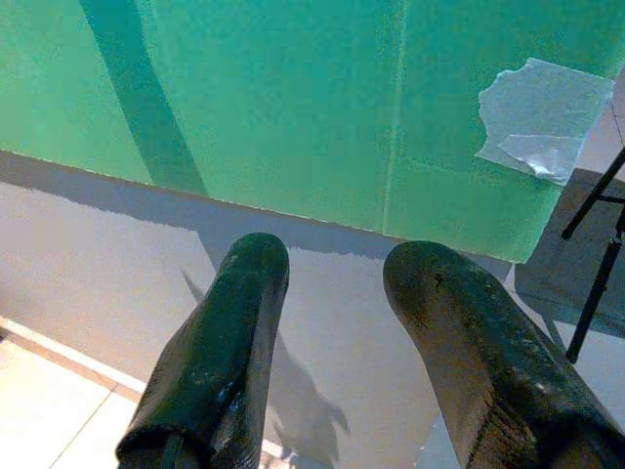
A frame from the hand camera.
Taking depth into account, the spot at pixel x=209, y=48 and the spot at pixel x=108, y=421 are 82.6 centimetres apart.
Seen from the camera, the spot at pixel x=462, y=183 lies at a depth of 18.8 centimetres.
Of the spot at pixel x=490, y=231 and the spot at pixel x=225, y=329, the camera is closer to the spot at pixel x=225, y=329.
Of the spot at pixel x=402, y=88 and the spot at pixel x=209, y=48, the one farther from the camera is the spot at pixel x=209, y=48.
